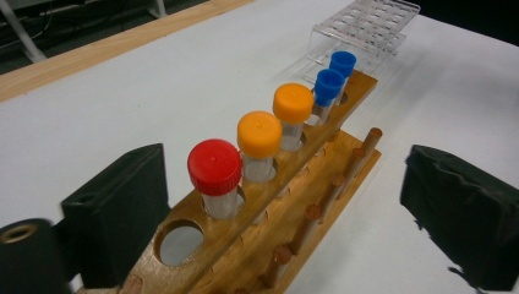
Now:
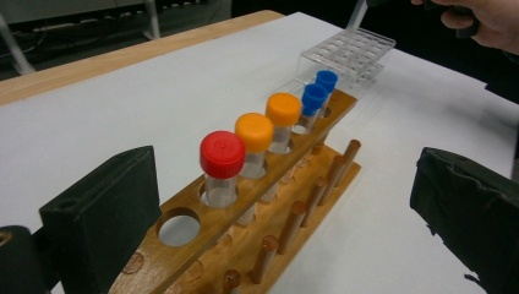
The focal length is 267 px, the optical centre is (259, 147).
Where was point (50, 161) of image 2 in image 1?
[55, 158]
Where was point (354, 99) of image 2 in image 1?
[374, 80]
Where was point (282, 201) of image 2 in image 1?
[295, 195]
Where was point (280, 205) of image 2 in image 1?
[294, 199]
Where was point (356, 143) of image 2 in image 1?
[377, 132]
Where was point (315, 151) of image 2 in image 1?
[330, 138]
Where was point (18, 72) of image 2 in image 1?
[30, 59]
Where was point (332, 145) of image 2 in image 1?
[349, 129]
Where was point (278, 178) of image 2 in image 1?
[289, 178]
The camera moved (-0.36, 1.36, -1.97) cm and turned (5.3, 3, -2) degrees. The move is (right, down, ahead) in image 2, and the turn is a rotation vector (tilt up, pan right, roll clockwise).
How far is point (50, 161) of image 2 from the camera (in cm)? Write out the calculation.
Same point in image 1: (55, 158)
Lens distortion: small
Corrected for the turn = (55, 158) rotated by (-5.3, -3, 2) degrees = (30, 176)
Disparity in x = 30 - 50 = -20 px
Pixels from centre = 30 - 259 = -229 px
Depth = (focal length × move right - pixels from centre × move ahead) / disparity = (267 × (-0.36) - (-229) × (-1.97)) / (-20) = (-96.12 - 451.13) / (-20) = -547.25 / (-20) = 27.4 cm
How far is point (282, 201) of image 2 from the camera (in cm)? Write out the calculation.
Same point in image 1: (295, 195)
Lens distortion: small
Corrected for the turn = (295, 195) rotated by (-5.3, -3, 2) degrees = (279, 222)
Disparity in y = 222 - 201 = 21 px
Pixels from centre = 222 - 147 = 75 px
Depth = (focal length × move down - pixels from centre × move ahead) / disparity = (267 × 1.36 - 75 × (-1.97)) / 21 = (363.12 - (-147.75)) / 21 = 510.87 / 21 = 24.3 cm
